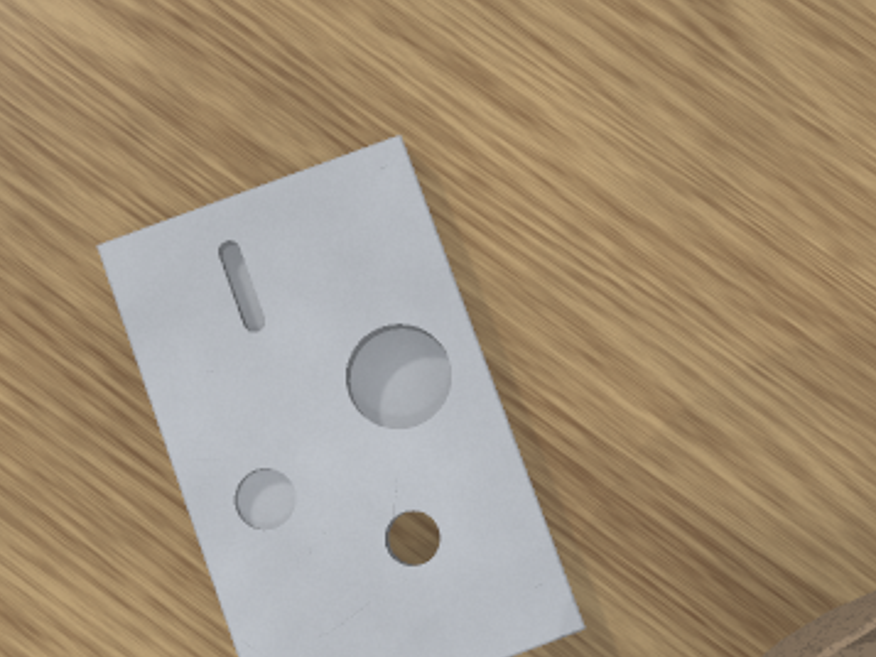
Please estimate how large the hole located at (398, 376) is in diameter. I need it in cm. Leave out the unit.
2.4
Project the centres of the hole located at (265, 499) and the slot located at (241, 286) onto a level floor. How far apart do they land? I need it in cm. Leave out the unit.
4.8
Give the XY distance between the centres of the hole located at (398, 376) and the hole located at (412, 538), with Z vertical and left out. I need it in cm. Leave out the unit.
3.6
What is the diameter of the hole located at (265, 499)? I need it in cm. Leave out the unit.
1.4
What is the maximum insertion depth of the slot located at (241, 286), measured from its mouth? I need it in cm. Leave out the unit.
0.4
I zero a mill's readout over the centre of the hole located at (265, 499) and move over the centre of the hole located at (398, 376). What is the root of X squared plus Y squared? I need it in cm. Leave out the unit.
4.0
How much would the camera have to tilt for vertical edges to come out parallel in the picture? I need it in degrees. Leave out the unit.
80
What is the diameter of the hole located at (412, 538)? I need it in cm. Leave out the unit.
1.2
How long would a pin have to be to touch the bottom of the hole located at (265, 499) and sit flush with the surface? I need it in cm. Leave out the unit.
0.3
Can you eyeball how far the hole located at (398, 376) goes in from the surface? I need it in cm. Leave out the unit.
0.7
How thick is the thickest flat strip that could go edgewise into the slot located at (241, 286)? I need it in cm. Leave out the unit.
0.5
